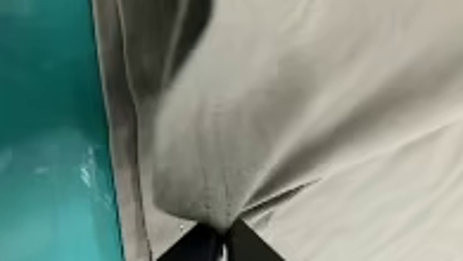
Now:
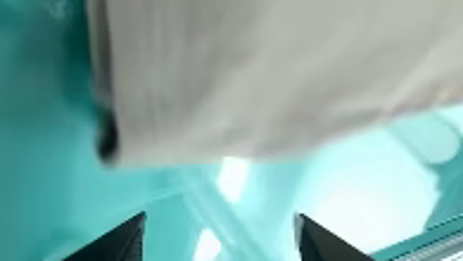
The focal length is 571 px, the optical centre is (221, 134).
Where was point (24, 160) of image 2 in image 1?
out of view
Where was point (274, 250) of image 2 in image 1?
out of view
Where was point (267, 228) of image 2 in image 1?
out of view
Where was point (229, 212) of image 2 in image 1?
out of view
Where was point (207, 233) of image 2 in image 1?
out of view
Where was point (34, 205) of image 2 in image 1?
out of view
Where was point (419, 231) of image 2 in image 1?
out of view
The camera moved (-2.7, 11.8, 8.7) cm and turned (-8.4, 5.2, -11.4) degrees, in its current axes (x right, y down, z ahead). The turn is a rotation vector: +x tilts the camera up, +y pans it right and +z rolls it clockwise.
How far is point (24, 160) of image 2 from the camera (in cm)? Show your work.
In image 1: out of view, so can't triangulate
Depth by eye ≈ 22.0 cm
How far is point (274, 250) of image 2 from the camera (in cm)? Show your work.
In image 1: out of view, so can't triangulate
Depth by eye ≈ 36.6 cm
